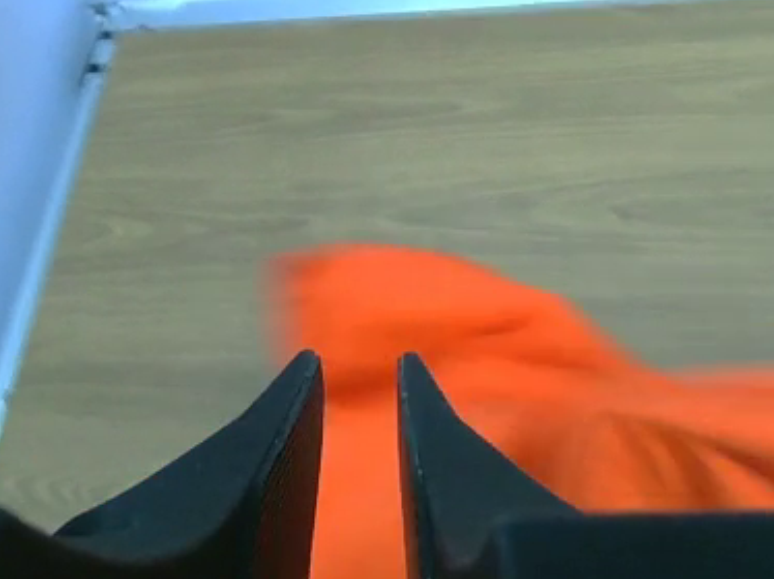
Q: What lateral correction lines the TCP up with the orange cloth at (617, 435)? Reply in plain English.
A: The side-to-side move that centers the gripper on the orange cloth at (617, 435) is 0.113 m right.
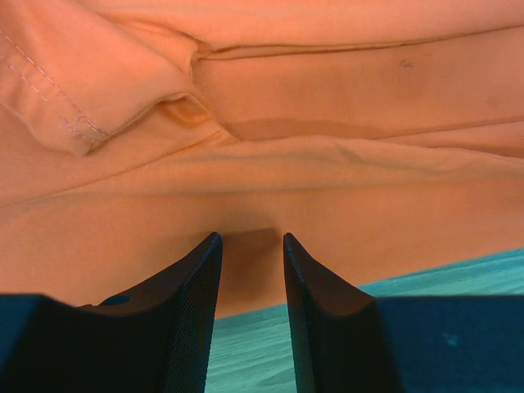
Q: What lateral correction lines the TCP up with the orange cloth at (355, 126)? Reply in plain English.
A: The side-to-side move that centers the gripper on the orange cloth at (355, 126) is 0.049 m right.
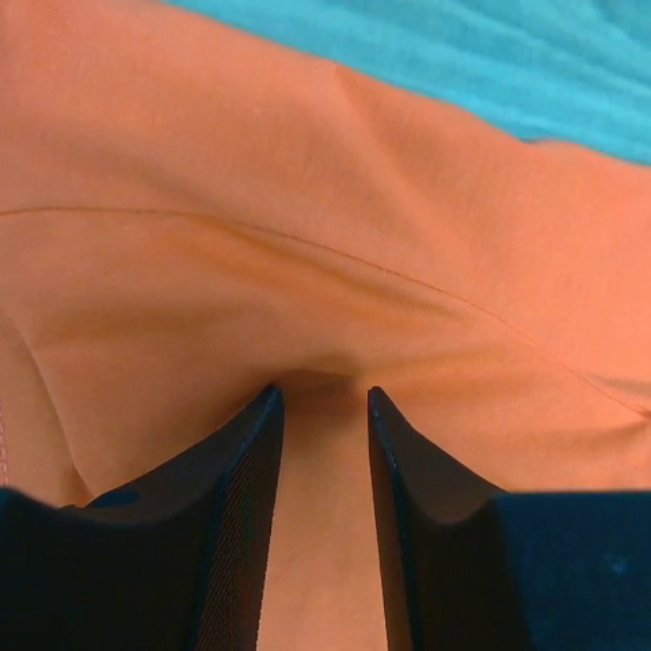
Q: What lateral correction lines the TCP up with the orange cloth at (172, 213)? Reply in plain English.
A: The side-to-side move that centers the gripper on the orange cloth at (172, 213) is 0.038 m left.
